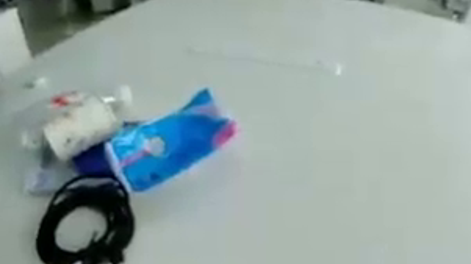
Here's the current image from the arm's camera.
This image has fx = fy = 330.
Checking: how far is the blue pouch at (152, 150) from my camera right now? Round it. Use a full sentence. Along the camera's viewing axis, the blue pouch at (152, 150) is 35 centimetres out.
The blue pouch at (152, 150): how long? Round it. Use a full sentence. Based on the photo, the length of the blue pouch at (152, 150) is estimated at 13 centimetres.
